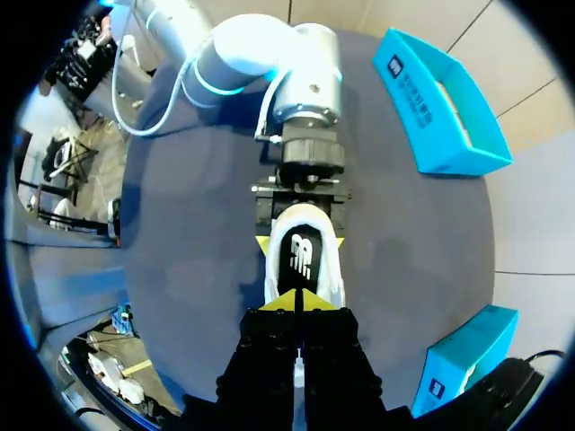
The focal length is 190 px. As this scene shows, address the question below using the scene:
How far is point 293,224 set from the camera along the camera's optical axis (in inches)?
7.53

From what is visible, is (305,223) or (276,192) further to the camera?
(276,192)

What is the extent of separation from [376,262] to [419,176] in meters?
0.205

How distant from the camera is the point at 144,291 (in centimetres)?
25.6

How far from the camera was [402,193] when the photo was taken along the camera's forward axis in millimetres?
324

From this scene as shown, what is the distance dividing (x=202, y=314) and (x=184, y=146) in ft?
1.023

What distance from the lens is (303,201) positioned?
24.3cm

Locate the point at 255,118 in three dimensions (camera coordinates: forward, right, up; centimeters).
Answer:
(31.5, -8.5, 19.5)

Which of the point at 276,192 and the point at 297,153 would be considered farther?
the point at 276,192

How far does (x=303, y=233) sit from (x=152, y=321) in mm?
352

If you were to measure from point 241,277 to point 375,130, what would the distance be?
14.76 inches

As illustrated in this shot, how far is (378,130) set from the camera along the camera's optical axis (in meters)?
0.337

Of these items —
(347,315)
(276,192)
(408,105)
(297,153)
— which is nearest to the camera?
(347,315)

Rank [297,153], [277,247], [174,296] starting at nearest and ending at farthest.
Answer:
[297,153] < [277,247] < [174,296]

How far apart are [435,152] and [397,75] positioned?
0.695 ft

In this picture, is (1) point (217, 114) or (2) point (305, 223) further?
(1) point (217, 114)

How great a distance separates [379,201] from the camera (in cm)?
31.7

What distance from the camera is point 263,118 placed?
227 millimetres

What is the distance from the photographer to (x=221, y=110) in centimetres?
31.1

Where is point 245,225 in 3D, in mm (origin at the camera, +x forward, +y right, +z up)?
(292, -86, -8)

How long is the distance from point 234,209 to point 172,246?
0.136 metres

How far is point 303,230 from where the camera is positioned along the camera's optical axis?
0.849 ft

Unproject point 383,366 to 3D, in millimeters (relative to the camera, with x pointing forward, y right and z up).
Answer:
(281, 175, -308)
